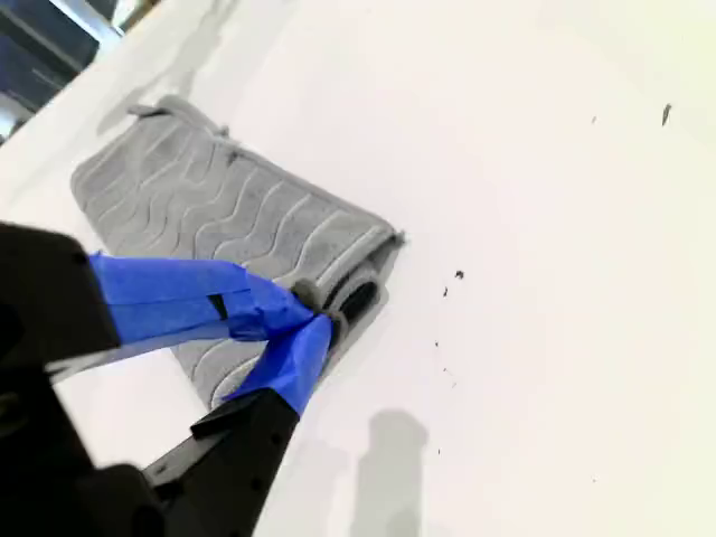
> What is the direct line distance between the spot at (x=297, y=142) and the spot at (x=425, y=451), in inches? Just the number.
8.1
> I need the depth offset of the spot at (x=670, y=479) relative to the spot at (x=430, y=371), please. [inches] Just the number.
-2.1
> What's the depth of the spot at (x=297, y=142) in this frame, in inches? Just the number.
12.1
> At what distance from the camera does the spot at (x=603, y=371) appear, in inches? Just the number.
5.8
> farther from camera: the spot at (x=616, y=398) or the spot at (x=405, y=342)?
spot at (x=405, y=342)
